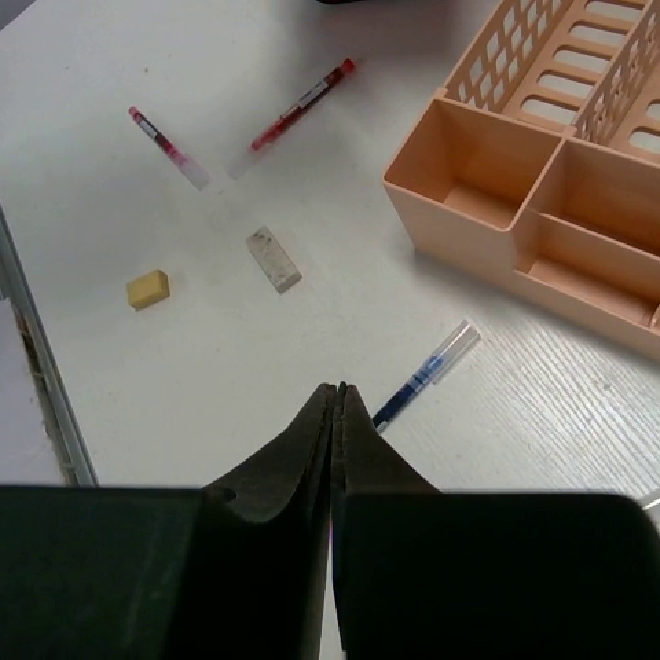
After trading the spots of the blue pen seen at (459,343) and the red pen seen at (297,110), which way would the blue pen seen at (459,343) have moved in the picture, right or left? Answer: left
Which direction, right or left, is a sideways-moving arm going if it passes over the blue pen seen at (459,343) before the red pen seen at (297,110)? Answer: left
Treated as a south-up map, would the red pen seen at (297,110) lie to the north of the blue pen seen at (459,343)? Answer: no
